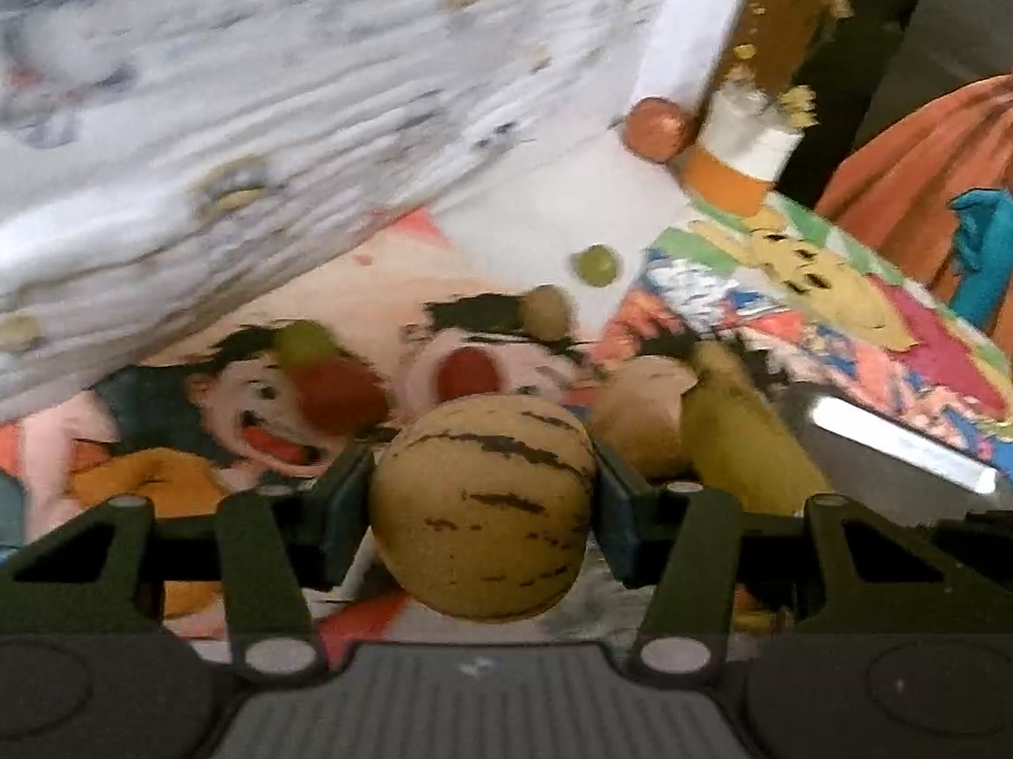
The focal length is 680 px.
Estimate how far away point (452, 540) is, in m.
0.12
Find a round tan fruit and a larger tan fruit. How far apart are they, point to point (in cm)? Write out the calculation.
Round tan fruit: pixel (640, 399), depth ≈ 26.6 cm
Larger tan fruit: pixel (483, 489), depth ≈ 11.9 cm
Difference in the image plane ≈ 6.5 cm
Depth difference = 26.6 − 11.9 = 14.7 cm
Straight-line distance = √(difference in the image plane² + depth difference²) = √(6.5² + 14.7²) = 16.1 cm
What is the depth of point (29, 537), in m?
0.17
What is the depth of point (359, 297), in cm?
32.0
